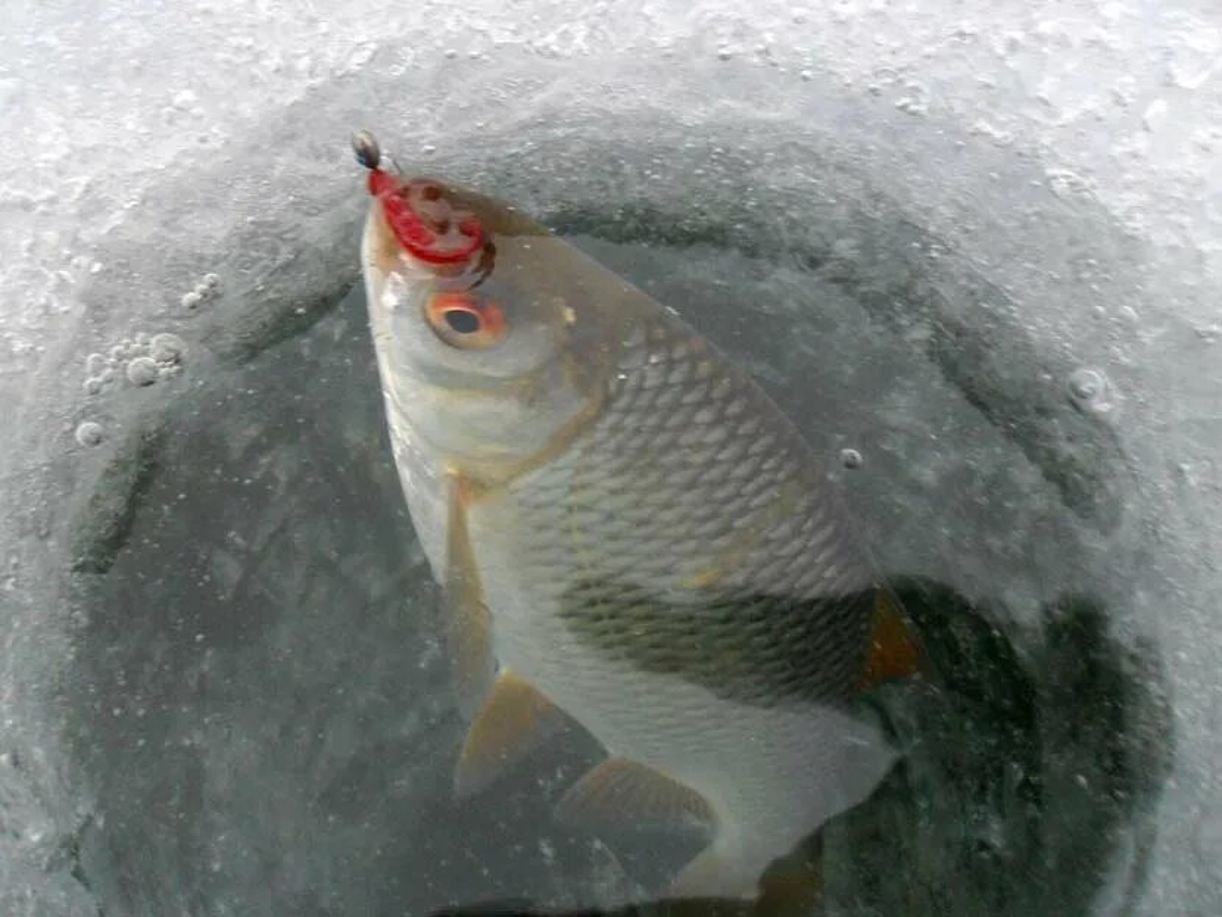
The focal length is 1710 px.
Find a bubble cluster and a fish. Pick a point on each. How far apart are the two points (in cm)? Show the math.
Bubble cluster: pixel (134, 361), depth: about 39.7 cm
Fish: pixel (624, 540), depth: about 30.5 cm
Difference in the image plane: about 11.9 cm
Depth difference = 39.7 - 30.5 = 9.2 cm
Straight-line distance = sqrt(difference in the image plane^2 + depth difference^2) = sqrt(11.9^2 + 9.2^2) = 15.0 cm
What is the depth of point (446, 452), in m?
0.306
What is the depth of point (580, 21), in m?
0.420
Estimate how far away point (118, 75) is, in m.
0.410
